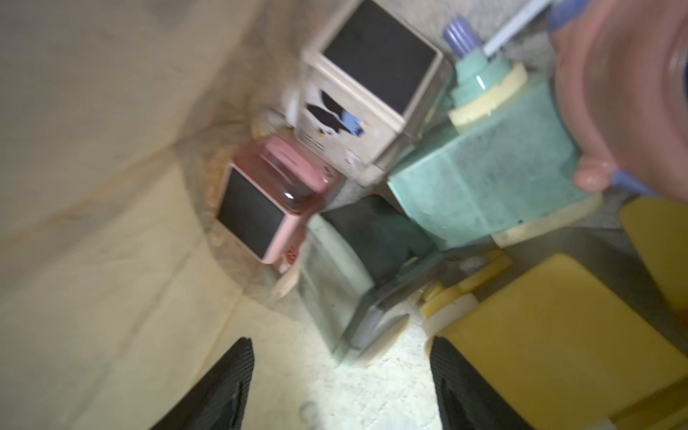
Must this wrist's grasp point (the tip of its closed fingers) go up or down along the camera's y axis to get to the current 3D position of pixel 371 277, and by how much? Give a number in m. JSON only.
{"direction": "up", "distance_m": 0.024}

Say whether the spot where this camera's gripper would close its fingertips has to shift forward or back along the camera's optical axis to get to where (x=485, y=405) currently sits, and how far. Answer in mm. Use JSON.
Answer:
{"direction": "back", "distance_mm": 32}

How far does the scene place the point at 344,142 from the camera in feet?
0.422

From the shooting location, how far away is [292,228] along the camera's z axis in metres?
0.151

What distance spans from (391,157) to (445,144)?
0.085 feet

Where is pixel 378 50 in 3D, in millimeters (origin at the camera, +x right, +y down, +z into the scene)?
(16, -65, 104)

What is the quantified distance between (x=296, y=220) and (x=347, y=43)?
0.295ft

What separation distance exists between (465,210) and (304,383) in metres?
0.141

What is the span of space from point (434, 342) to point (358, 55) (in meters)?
0.112

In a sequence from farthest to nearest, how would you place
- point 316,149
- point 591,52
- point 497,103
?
point 316,149 → point 497,103 → point 591,52

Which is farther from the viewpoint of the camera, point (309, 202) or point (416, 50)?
point (309, 202)

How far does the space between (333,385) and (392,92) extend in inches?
6.65

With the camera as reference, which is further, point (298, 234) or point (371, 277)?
point (298, 234)

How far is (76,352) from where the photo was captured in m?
0.089

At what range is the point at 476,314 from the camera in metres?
0.112

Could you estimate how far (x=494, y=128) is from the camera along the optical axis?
106 mm

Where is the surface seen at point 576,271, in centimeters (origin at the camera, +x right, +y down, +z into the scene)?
(10.0, 2.3, 10.2)

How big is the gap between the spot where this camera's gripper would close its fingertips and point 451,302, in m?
0.069

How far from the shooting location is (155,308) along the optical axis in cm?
12.3

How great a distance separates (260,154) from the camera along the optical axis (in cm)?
15.7

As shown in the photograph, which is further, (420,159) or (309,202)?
(309,202)

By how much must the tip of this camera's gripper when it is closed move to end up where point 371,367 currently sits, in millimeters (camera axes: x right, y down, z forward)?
(20, 49, 71)

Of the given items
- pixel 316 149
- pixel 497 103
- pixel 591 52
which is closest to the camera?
pixel 591 52

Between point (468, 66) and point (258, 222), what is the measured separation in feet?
0.454

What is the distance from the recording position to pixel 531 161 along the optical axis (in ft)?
0.343

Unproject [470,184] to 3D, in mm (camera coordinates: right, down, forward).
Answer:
(62, -13, 117)

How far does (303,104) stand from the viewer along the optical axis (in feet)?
0.406
